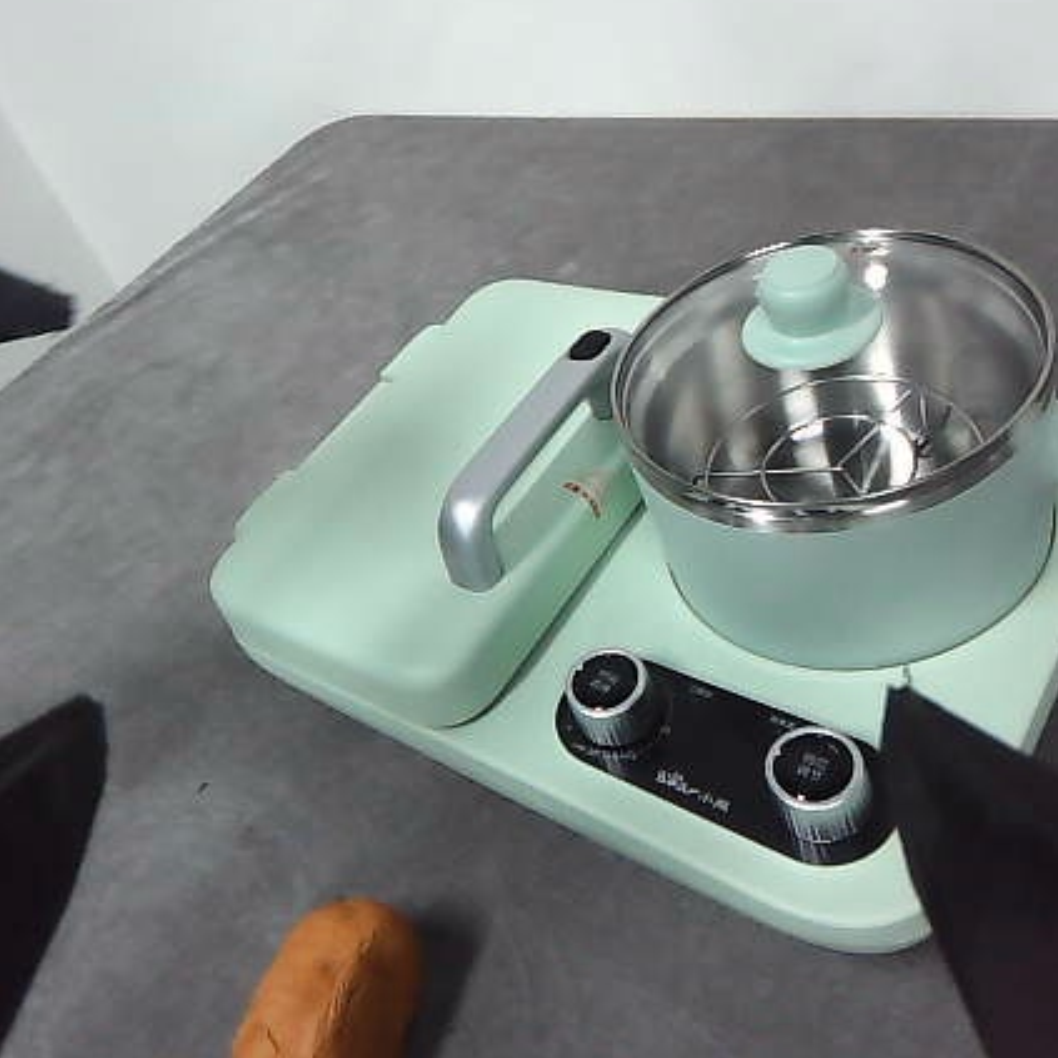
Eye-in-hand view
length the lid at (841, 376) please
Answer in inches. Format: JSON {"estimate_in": 6.1}
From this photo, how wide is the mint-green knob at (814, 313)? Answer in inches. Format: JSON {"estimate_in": 1.7}
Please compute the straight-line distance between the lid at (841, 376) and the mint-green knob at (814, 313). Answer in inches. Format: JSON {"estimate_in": 1.4}
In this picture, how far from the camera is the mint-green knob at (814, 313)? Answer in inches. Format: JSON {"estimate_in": 15.6}
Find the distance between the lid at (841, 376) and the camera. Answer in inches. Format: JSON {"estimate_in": 16.5}
